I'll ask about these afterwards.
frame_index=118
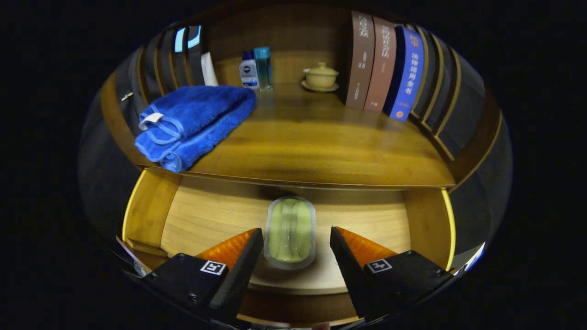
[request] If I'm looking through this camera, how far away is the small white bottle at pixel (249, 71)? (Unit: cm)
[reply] 27.5 cm
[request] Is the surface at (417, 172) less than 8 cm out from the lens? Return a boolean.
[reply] false
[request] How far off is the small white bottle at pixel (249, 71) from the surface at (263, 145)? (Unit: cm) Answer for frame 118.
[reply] 27.7 cm
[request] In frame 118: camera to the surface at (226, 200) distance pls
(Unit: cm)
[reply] 24.2 cm
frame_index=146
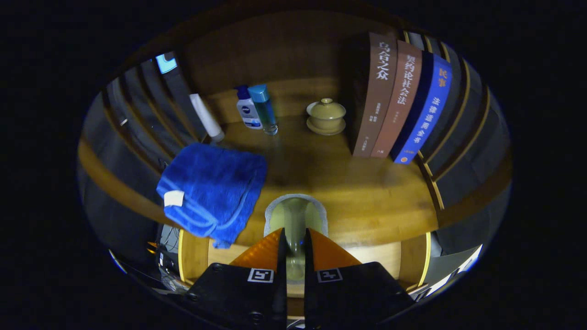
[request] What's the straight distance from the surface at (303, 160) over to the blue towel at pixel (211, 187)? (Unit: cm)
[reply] 17.5 cm
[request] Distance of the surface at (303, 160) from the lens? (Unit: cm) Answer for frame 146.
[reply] 28.9 cm
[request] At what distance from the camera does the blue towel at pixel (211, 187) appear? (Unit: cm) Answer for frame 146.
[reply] 19.9 cm
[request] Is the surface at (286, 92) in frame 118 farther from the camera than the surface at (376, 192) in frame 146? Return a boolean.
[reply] true
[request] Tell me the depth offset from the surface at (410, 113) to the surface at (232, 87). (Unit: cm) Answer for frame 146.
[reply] 12.0 cm
